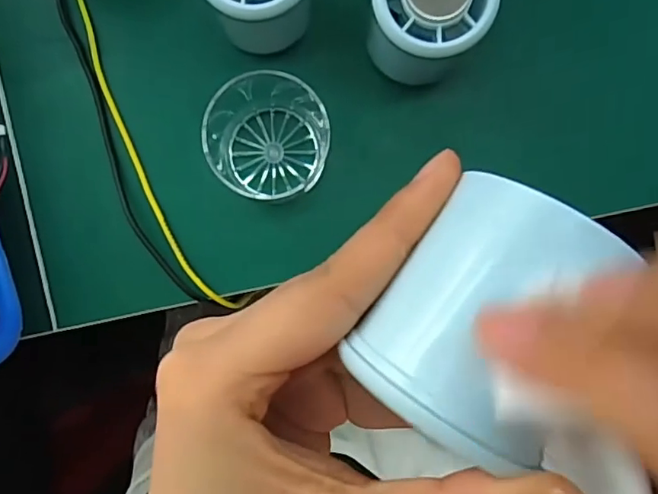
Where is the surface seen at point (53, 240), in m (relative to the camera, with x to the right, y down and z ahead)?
(-0.159, -0.004, 0.309)

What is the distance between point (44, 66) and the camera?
0.320 metres

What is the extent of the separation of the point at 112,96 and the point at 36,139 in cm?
5.3

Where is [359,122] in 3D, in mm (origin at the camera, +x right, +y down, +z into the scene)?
(18, -73, 328)

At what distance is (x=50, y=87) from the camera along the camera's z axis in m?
0.320

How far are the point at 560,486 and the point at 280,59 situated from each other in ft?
0.880

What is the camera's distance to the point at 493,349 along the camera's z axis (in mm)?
107

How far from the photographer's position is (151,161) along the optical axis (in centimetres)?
30.8

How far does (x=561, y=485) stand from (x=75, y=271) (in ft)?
0.938

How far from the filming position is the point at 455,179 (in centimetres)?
13.5

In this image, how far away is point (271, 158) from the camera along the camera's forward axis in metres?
0.305

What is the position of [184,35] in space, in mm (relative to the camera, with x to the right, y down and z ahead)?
(-83, -121, 314)

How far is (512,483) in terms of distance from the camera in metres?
0.117

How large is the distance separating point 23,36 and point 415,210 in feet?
0.950

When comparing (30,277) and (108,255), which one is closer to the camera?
(30,277)

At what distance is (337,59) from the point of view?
318 millimetres

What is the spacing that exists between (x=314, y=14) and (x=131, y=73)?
0.109 meters

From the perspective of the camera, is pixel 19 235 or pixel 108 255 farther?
pixel 108 255

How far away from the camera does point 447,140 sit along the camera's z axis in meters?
0.342

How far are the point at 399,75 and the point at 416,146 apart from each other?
0.047 meters
